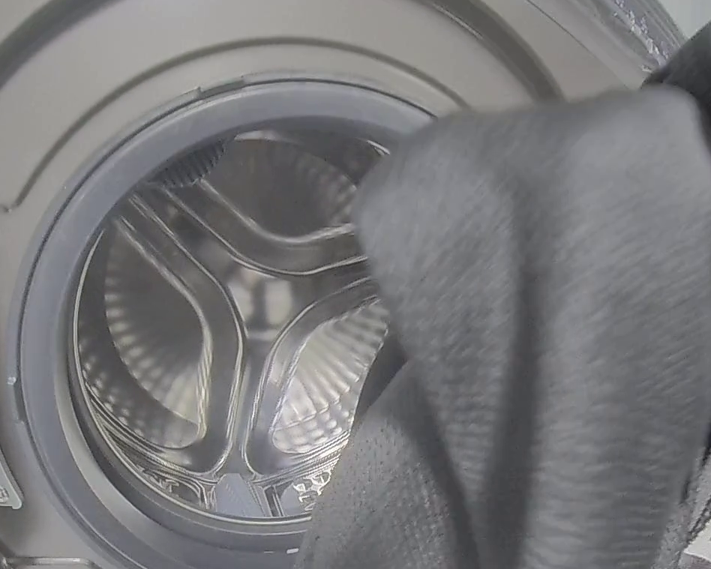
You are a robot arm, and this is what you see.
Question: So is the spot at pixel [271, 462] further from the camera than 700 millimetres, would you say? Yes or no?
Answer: no

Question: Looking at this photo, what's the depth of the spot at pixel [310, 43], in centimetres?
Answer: 18.5 centimetres

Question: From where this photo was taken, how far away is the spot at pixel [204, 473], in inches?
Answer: 18.6 inches

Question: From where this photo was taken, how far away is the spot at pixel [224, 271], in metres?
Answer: 0.453 metres

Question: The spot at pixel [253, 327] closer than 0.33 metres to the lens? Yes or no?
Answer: no

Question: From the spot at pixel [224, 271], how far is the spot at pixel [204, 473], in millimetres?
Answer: 262 millimetres

